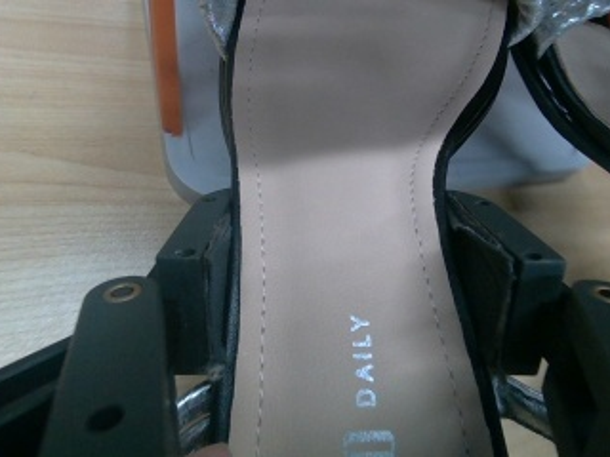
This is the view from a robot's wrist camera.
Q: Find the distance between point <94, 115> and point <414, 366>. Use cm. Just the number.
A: 15.8
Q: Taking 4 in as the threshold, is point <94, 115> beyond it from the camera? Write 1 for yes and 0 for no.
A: 1
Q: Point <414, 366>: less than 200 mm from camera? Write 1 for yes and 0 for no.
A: 1
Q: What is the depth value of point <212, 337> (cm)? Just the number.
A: 8.1
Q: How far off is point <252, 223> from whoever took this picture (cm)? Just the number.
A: 9.5
